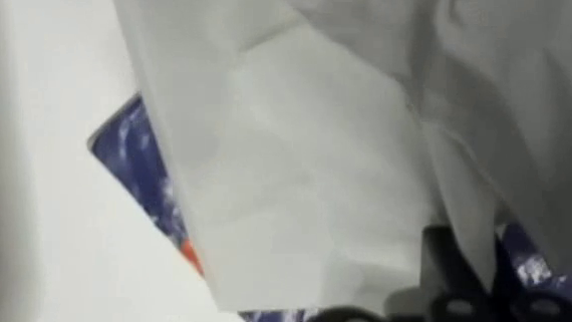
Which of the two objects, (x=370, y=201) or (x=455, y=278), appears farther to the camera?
(x=370, y=201)

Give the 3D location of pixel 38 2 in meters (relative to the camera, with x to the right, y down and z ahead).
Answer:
(-0.076, -0.049, 0.234)

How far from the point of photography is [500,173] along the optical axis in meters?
0.147

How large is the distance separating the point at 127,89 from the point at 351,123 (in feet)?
0.338

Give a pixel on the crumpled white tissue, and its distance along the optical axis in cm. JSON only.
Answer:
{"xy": [378, 62], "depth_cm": 15.2}

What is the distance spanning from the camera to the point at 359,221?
0.538ft

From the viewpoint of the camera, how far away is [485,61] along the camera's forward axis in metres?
0.148

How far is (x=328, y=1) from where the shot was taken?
0.154 m

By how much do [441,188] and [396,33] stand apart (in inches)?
1.30

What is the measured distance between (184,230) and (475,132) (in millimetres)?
87

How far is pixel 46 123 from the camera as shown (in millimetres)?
247

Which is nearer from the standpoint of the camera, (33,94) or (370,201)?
(370,201)

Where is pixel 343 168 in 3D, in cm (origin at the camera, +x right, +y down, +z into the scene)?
(1.3, 0.2, 16.1)

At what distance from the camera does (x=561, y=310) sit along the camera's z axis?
0.405 ft

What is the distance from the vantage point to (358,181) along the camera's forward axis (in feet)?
0.527

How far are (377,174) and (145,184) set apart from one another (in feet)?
0.228

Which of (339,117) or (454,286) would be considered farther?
(339,117)

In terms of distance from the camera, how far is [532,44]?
149 mm
